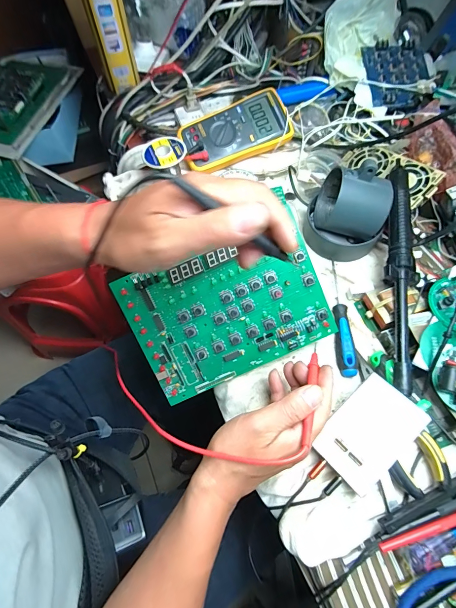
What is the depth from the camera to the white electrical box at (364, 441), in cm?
33.4
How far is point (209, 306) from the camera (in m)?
0.367
